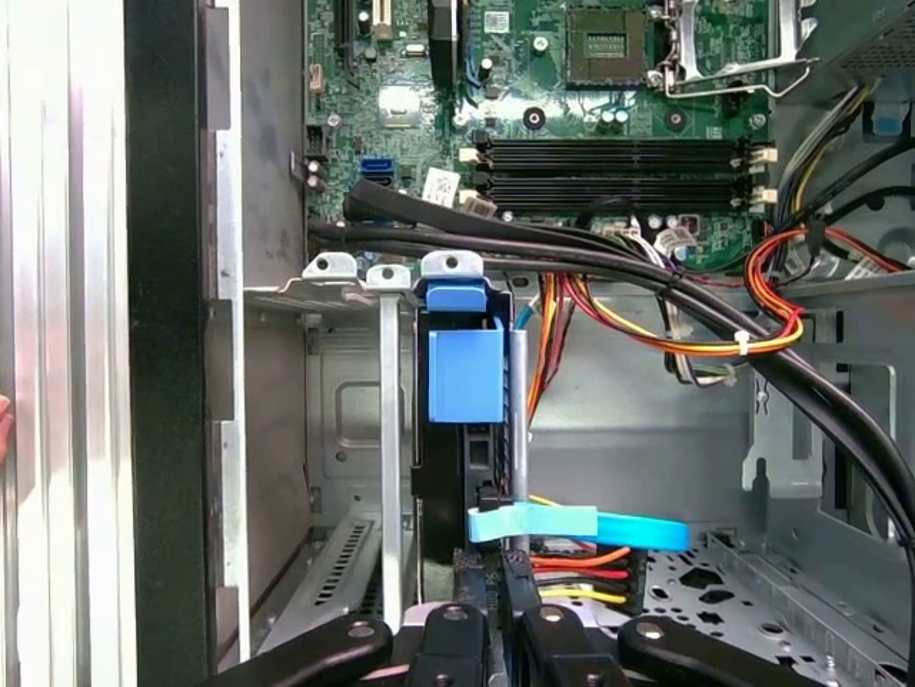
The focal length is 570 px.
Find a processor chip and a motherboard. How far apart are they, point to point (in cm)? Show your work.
Processor chip: at (605, 39), depth: about 29.5 cm
Motherboard: at (529, 99), depth: about 29.6 cm
Gap in the image plane: about 5.1 cm
Depth gap = 29.6 - 29.5 = 0.1 cm
Total distance = sqrt(gap in the image plane^2 + depth gap^2) = sqrt(5.1^2 + 0.1^2) = 5.1 cm
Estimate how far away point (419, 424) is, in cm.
16.4
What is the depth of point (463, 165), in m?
0.294
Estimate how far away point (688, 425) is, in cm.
31.9
